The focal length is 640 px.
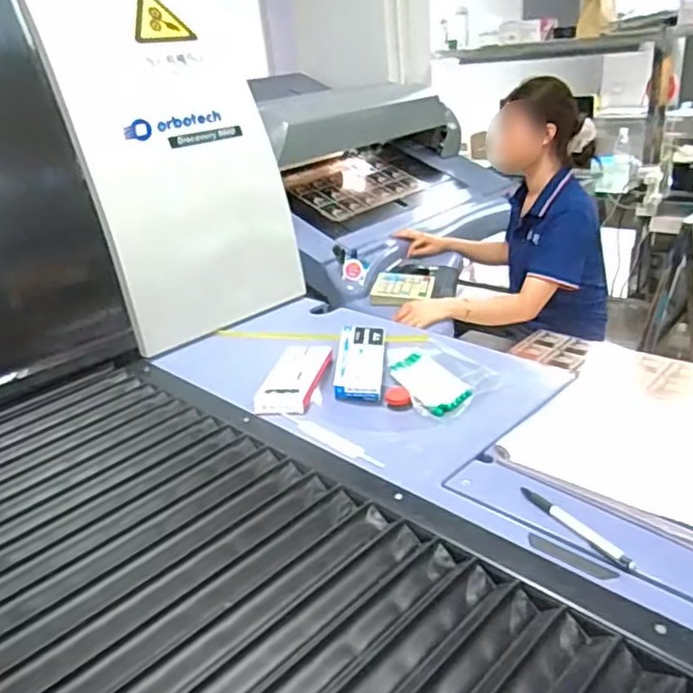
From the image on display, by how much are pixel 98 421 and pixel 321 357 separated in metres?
0.334

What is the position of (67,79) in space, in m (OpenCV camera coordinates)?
(-0.427, -0.409, 1.002)

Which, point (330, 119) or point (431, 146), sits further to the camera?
point (431, 146)

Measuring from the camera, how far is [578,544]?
58.9 cm

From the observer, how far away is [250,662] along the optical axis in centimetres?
53.6

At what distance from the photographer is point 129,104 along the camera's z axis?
1.052m

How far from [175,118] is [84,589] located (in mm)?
781

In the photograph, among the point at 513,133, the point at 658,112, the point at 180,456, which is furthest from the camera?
the point at 658,112

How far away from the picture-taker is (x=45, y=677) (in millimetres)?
531

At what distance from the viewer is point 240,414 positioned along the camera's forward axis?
89.2 cm

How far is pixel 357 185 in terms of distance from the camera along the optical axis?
2.309 meters

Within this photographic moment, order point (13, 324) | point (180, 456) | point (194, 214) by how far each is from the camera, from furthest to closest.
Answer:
point (13, 324)
point (194, 214)
point (180, 456)

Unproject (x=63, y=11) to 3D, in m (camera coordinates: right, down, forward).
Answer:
(-0.448, -0.529, 1.038)

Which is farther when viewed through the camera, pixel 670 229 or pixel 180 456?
pixel 670 229

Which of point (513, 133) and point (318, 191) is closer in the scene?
point (513, 133)

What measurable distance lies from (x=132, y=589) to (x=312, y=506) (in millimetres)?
197

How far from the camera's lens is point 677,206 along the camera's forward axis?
2509 mm

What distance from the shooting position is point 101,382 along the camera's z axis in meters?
1.036

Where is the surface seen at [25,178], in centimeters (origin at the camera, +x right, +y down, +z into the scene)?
(-67.4, -35.2, 137.0)

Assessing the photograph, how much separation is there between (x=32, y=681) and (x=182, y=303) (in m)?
0.739

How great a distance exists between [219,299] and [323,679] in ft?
2.688

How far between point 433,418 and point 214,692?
18.02 inches

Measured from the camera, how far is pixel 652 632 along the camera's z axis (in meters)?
0.494
